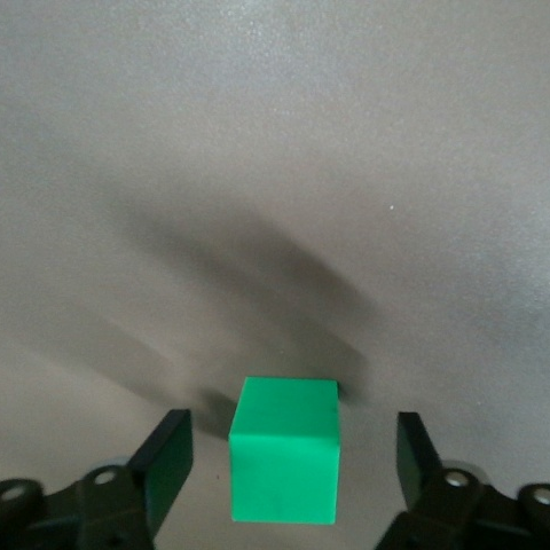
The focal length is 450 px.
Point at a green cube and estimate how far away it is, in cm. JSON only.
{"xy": [284, 434], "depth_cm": 12.2}
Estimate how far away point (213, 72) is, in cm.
12.5
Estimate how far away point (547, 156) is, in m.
0.13
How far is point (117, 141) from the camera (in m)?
0.13
